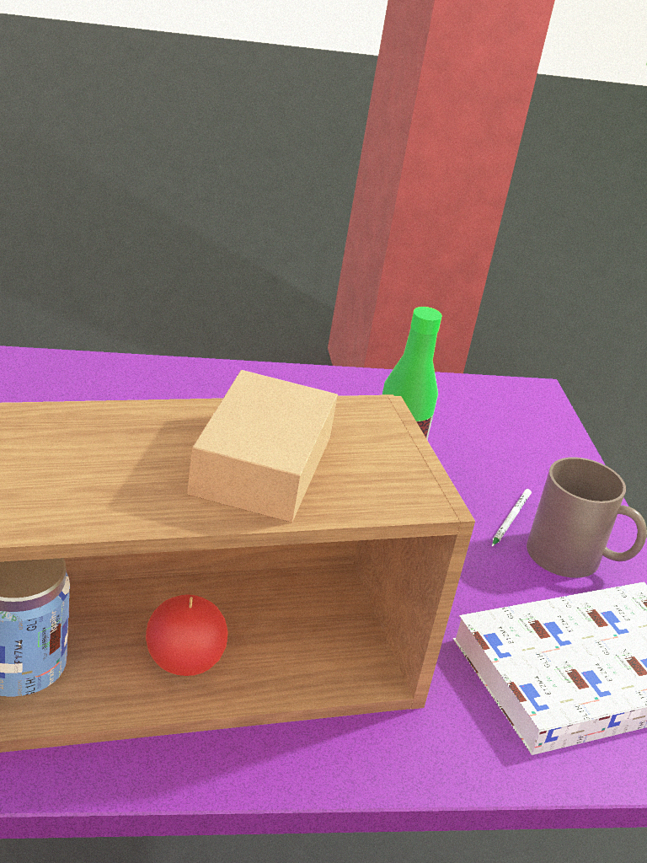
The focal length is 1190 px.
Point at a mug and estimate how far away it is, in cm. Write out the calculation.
Pixel: (578, 522)
Edge pixels: (575, 577), (609, 467)
Size in pixels = √((609 - 575)² + (577 - 467)²) = 115 px
Real size ≈ 12.5 cm
Depth = focal length × real size / size in pixels = 1190 × 12.5 / 115 = 129.3 cm
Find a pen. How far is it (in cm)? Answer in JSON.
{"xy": [510, 517], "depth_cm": 135.6}
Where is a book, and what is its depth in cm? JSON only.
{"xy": [564, 664], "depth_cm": 112.7}
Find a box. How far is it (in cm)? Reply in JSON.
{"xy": [262, 446], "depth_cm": 94.1}
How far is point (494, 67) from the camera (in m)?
2.322
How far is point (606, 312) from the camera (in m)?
3.524
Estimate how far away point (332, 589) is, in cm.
119.6
